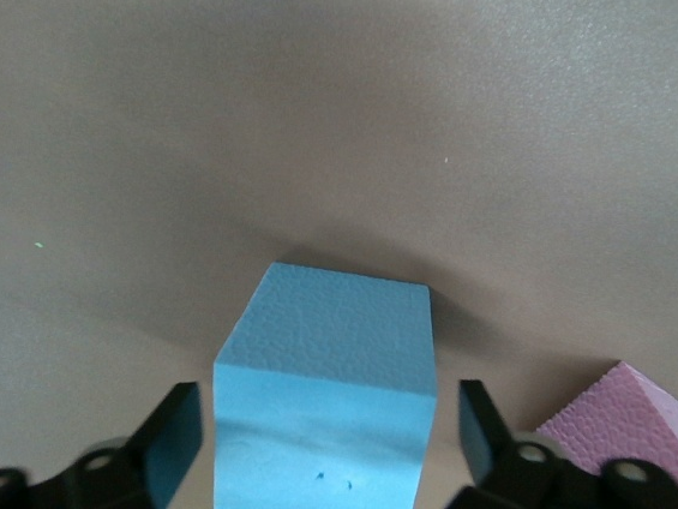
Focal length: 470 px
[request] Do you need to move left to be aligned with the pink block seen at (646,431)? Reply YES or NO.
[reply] NO.
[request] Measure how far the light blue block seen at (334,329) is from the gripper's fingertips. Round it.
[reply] ~4 cm.
